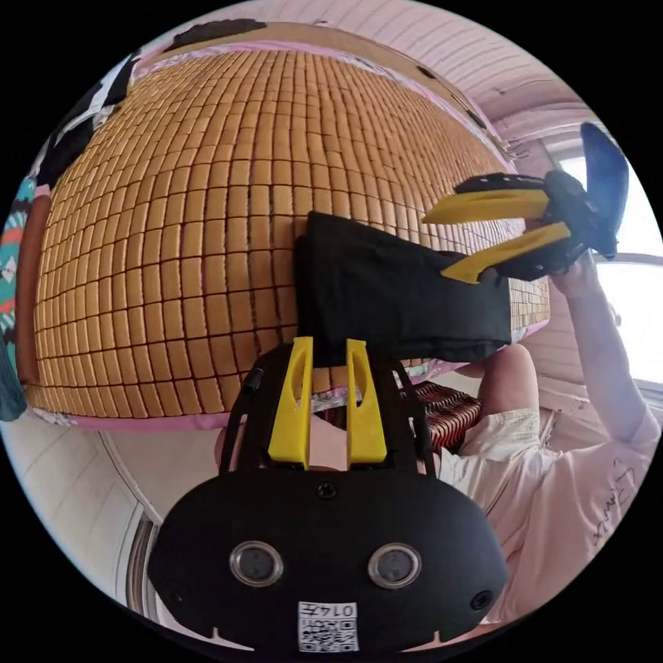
**Question:** What's the z-distance of the spot at pixel [286, 420] from the camera? Round it.
**Answer:** 7cm

**Question:** Which one is closer to the lens, the spot at pixel [390, 477] or the spot at pixel [503, 360], in this image?
**Answer:** The spot at pixel [390, 477]

**Question:** When you look at this photo, can you tell me which of the two, the spot at pixel [363, 431] or the spot at pixel [475, 454], is positioned farther away from the camera that took it?
**Answer:** The spot at pixel [475, 454]

**Question:** How far does the spot at pixel [393, 488] lie from the point of view of this shot? Round it.
**Answer:** 5cm

**Question:** camera to the spot at pixel [215, 483] distance pls
Round it.
**Answer:** 4cm

**Question:** Estimate how far the spot at pixel [363, 431] lies from the spot at pixel [286, 420] in the physical scene. Round it.
**Answer:** 3cm

